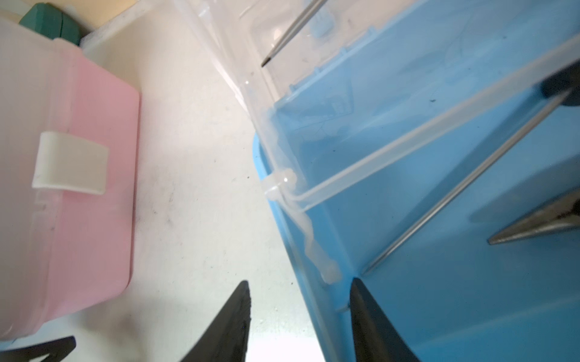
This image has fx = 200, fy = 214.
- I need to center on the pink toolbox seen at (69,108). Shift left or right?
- left
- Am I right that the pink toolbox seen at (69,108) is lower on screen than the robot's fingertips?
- no
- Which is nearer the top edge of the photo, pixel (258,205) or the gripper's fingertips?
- pixel (258,205)
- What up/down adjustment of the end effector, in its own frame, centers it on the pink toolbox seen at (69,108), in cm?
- 5.7 centimeters up
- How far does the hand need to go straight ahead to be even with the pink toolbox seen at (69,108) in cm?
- 14.0 centimeters
